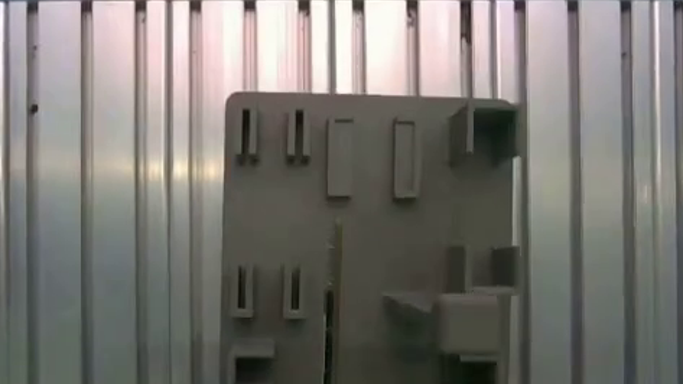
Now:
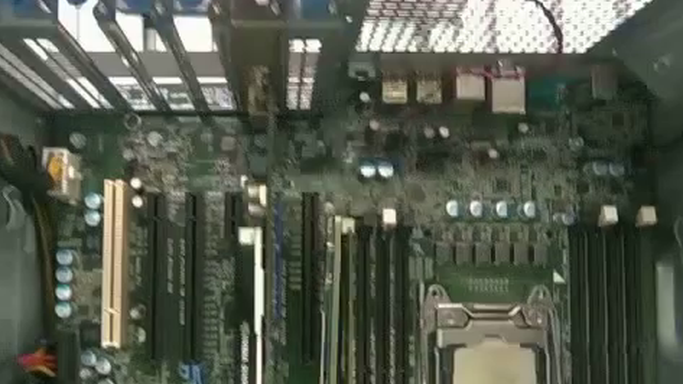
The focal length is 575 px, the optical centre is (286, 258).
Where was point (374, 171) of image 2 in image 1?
out of view
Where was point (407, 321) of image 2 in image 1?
out of view
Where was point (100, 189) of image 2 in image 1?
out of view
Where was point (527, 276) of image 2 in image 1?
out of view
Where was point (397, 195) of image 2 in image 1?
out of view
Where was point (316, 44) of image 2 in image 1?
out of view
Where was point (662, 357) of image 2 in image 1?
out of view
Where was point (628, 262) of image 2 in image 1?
out of view
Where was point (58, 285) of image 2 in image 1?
out of view
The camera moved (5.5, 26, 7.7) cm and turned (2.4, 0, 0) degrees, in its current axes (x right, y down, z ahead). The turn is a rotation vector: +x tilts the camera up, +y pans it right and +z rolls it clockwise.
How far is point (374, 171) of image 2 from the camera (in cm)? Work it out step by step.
Same point in image 1: out of view, so can't triangulate
Depth by eye ≈ 30.2 cm
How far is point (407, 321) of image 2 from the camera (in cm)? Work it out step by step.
Same point in image 1: out of view, so can't triangulate
Depth by eye ≈ 30.3 cm
